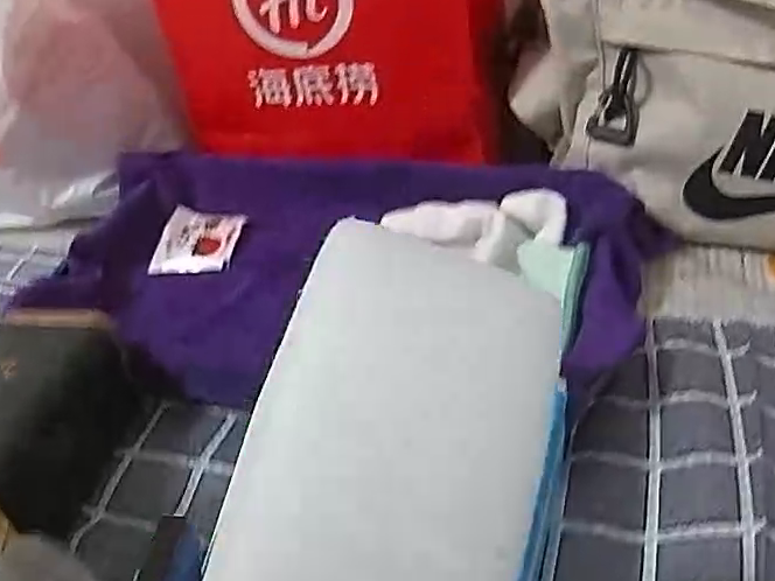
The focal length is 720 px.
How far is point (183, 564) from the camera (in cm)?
10.6
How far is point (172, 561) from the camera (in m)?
0.104
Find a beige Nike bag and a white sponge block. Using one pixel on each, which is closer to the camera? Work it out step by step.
Beige Nike bag: pixel (770, 106), depth ≈ 33.0 cm
White sponge block: pixel (362, 569), depth ≈ 7.1 cm
Comparison: 7.1 < 33.0
Closer: white sponge block
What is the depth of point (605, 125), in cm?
40.0
